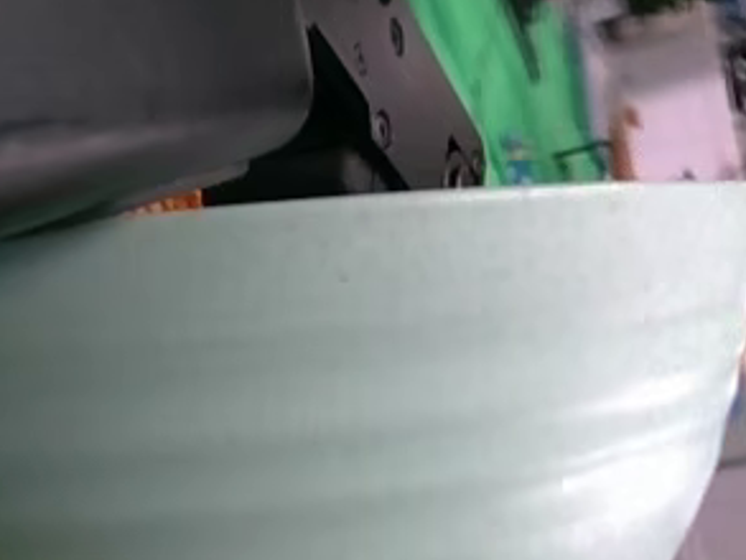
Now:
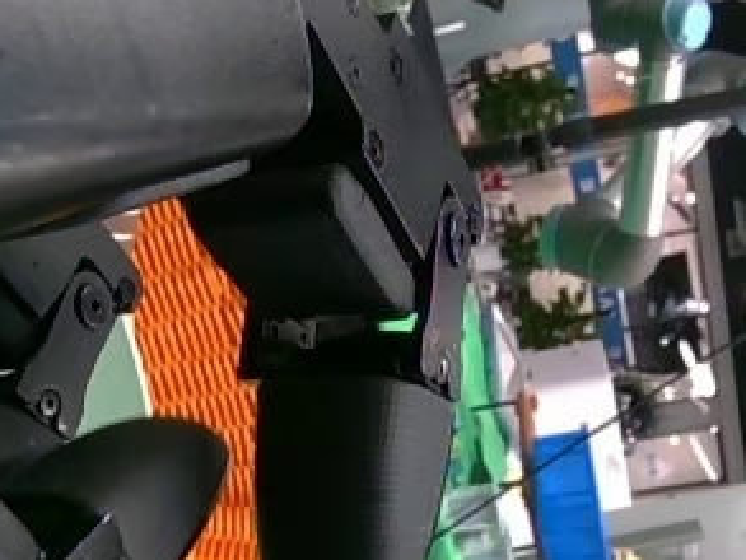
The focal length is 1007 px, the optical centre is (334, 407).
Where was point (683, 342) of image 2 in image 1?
out of view
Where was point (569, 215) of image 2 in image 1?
out of view
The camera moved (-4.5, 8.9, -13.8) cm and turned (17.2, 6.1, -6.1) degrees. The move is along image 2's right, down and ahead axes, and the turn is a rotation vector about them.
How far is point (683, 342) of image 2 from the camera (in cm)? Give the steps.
Same point in image 1: out of view, so can't triangulate
Depth by eye ≈ 519.4 cm
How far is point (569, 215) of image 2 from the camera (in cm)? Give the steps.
Same point in image 1: out of view, so can't triangulate
Depth by eye ≈ 170.1 cm
